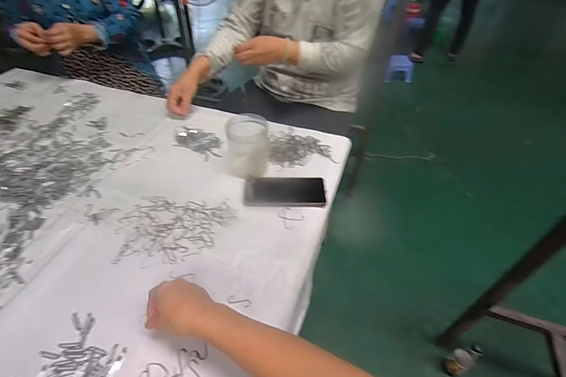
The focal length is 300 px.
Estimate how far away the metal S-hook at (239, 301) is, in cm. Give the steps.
Endpoints: (226, 299), (251, 305)
Real size ≈ 3.9 cm
Size in the image = √((251 − 226)² + (305 − 299)²) = 26 px
Distance from the camera = focal length × real size / size in the image = 300 × 3.9 / 26 = 45.0 cm
